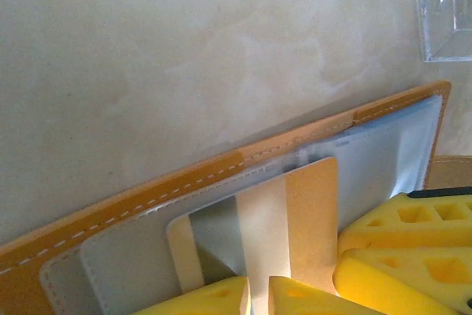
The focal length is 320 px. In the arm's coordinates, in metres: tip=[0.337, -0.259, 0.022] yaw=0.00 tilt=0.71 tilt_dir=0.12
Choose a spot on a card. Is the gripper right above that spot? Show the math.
Card: pixel (309, 212)
Spot straight below the gripper: (256, 290)
Gap right in the image ≈ 0.019 m
Gap up in the image ≈ 0.020 m
Image right, in the arm's axes = (cos(yaw), sin(yaw)) = (cos(0.00), sin(0.00)) = (1.000, 0.000)
Image up, in the arm's axes = (-sin(yaw), cos(yaw)) = (0.000, 1.000)
Move = gap right × image right + gap up × image up = 0.019 × (1.000, 0.000) + 0.020 × (0.000, 1.000) = (0.019, 0.020) m
New position = tip + move = (0.337, -0.259) + (0.019, 0.020) = (0.356, -0.239) m
Distance to move = √(0.019² + 0.020²) = 0.028 m
Lined up (within 0.02 m)? 0.028 ≥ 0.02, so no
